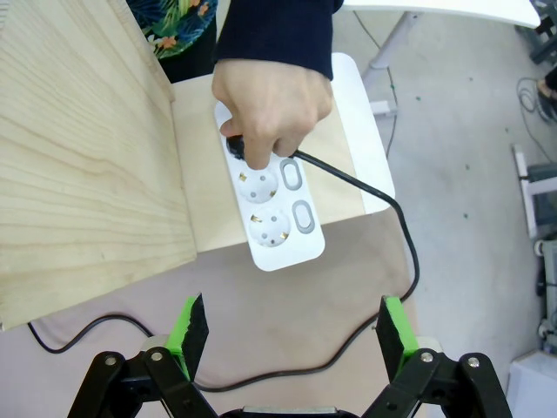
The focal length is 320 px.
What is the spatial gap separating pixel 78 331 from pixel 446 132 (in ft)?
5.288

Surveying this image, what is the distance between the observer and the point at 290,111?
0.200 m

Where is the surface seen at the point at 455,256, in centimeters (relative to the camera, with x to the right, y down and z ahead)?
(83.8, 19.2, 133.3)

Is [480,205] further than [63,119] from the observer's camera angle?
Yes

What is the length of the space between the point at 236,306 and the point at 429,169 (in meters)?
1.284

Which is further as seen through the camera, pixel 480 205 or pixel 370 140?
pixel 480 205

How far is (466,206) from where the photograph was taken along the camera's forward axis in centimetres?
135.6

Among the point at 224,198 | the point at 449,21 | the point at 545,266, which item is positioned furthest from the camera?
the point at 449,21

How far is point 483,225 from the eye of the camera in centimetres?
135.6

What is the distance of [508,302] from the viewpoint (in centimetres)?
133.5

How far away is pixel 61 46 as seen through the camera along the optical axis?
0.096 meters

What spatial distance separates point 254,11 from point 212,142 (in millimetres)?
175

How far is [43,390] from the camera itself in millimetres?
343

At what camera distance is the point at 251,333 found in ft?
1.221

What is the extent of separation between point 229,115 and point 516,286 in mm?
1769

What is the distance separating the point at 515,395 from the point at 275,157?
197.1 centimetres

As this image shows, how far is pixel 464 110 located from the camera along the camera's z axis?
1.402m

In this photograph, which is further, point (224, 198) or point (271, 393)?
point (271, 393)

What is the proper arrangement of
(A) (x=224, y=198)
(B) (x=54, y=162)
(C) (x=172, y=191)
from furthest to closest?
(A) (x=224, y=198) → (C) (x=172, y=191) → (B) (x=54, y=162)

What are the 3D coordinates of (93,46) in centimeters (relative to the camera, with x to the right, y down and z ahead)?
(-9.8, -8.9, 12.9)

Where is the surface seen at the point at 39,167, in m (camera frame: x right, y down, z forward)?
(-0.080, -0.016, 0.083)

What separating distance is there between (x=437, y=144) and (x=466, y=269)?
61.9 centimetres

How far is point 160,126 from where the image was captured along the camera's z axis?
0.265m
